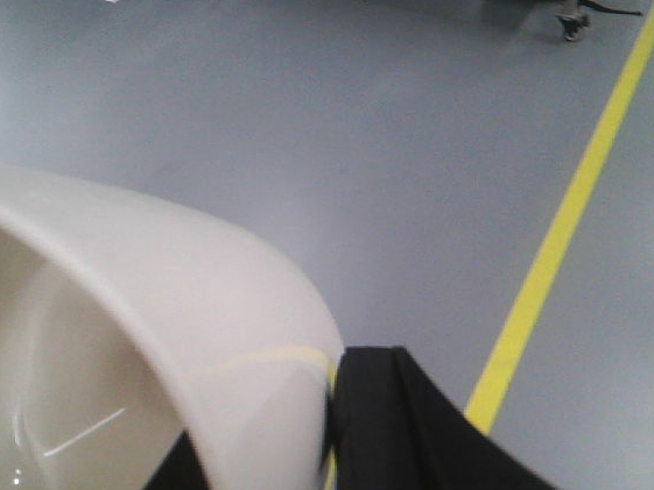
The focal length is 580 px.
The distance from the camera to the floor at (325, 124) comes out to 1.8 m.
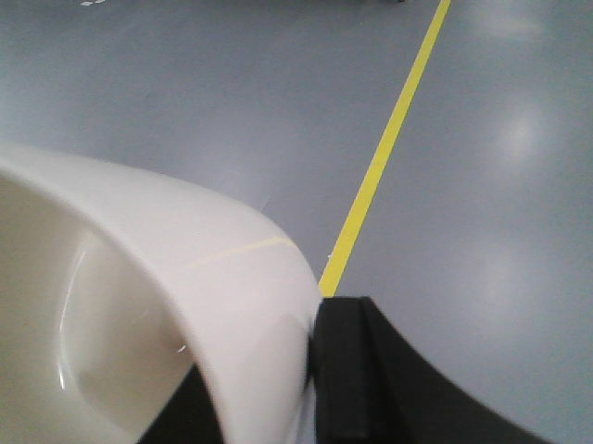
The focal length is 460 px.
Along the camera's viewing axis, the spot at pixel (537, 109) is 1.7 m out.
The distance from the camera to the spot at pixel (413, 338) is 1.2 m.
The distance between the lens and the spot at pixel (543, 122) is 1.7 m.
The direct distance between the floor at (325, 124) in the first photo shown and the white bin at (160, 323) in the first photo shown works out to 1.7 m.
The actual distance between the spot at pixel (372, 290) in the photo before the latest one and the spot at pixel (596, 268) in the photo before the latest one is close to 0.5 m.
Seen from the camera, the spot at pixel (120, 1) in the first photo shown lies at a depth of 2.4 m.
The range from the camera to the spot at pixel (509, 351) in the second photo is 1.1 m.
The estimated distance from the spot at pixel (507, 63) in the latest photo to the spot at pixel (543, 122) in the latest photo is 0.4 m.
